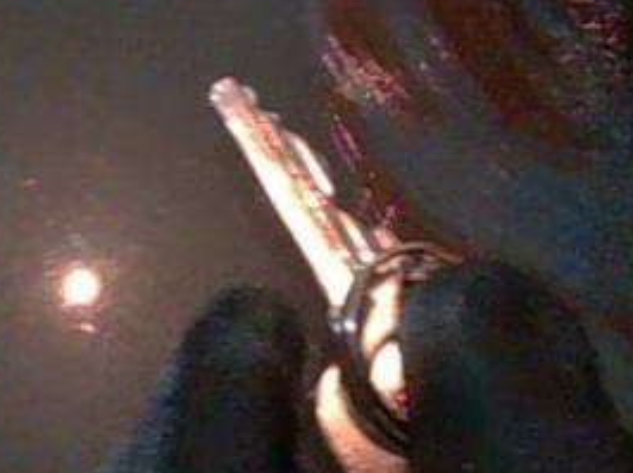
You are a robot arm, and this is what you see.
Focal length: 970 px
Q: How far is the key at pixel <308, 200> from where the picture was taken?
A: Roughly 12.5 cm from the viewpoint.
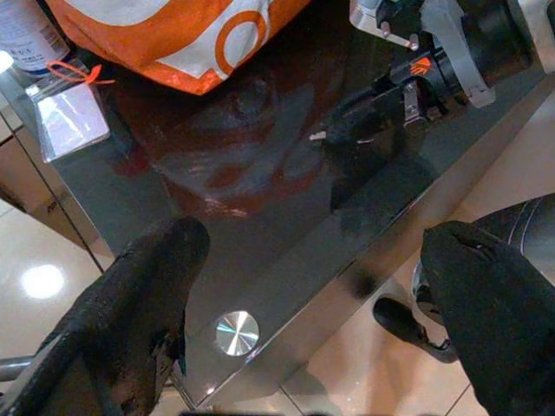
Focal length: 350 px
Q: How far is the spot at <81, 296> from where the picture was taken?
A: Roughly 6.4 cm from the viewpoint.
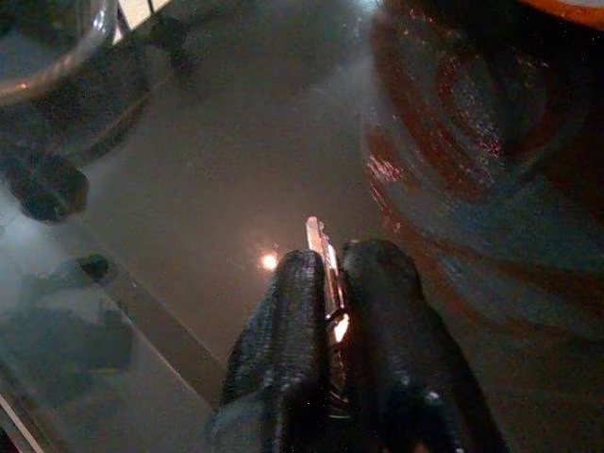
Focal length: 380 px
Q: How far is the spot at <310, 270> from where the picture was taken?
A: Roughly 8.0 cm from the viewpoint.
